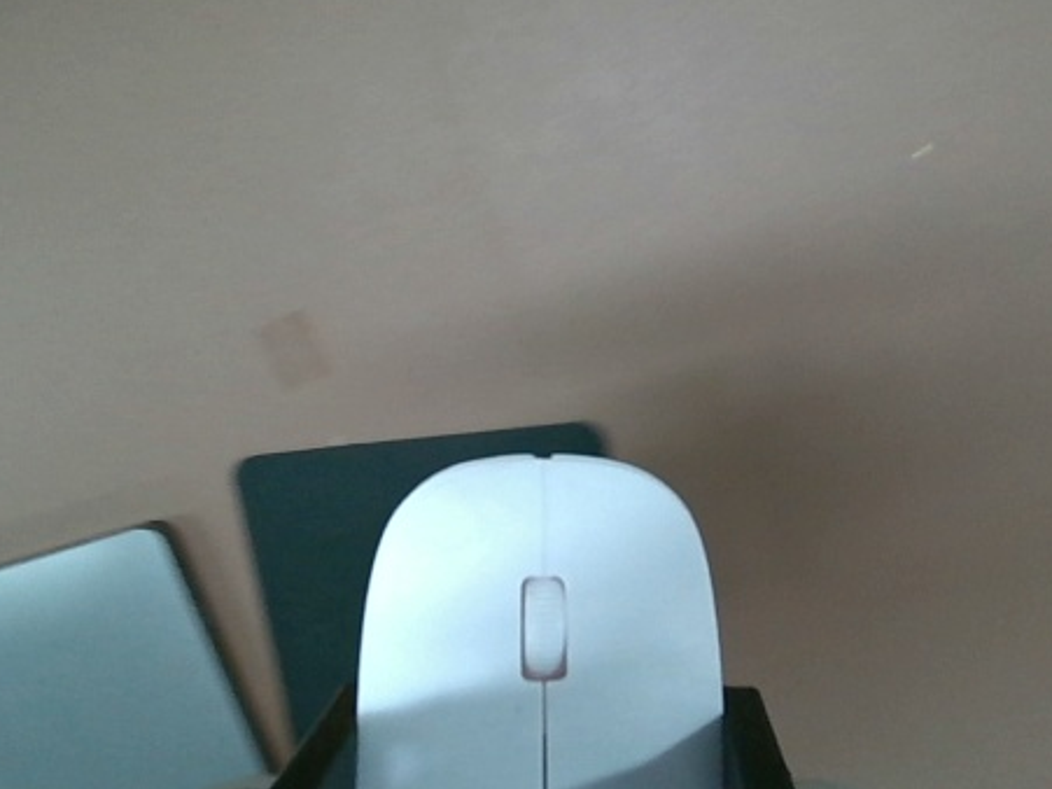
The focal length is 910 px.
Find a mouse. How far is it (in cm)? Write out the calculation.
Location: (537, 787)
Edge pixels: (358, 696), (721, 696)
Size in the image = 721 - 358 = 363 px
True size ≈ 5.6 cm
Distance = focal length × true size / size in the image = 910 × 5.6 / 363 = 14.0 cm
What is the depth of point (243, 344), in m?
0.377
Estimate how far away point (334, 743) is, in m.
0.136
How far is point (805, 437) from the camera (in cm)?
37.1
